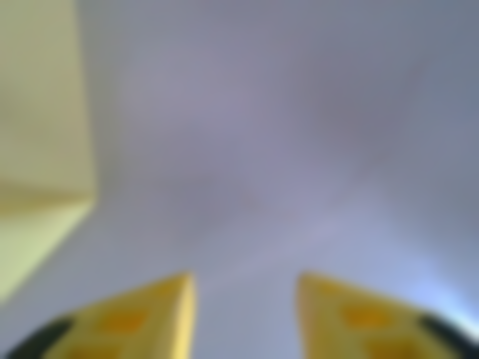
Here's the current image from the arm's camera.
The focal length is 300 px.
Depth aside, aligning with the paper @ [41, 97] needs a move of 0.08 m to the left and 0.05 m up.
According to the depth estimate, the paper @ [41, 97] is 0.11 m from the camera.
